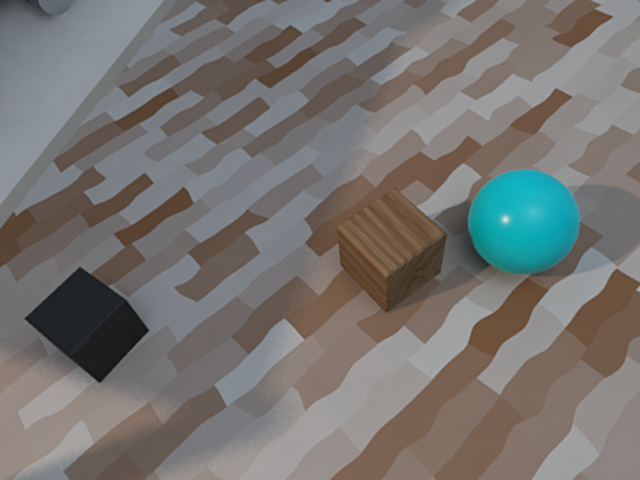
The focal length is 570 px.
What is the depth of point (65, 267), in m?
0.287
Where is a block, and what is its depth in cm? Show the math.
Location: (88, 323)
Opposite edges: (54, 290), (125, 355)
Span in pixels = √((125 − 54)² + (355 − 290)²) = 96 px
True span ≈ 4.1 cm
Depth = focal length × true span ÷ span in pixels = 570 × 4.1 ÷ 96 = 24.3 cm
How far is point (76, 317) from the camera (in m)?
0.234
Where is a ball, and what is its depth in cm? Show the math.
Location: (523, 221)
Opposite edges: (486, 183), (561, 259)
Span in pixels = √((561 − 486)² + (259 − 183)²) = 107 px
True span ≈ 4.4 cm
Depth = focal length × true span ÷ span in pixels = 570 × 4.4 ÷ 107 = 23.4 cm
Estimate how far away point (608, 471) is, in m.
0.211
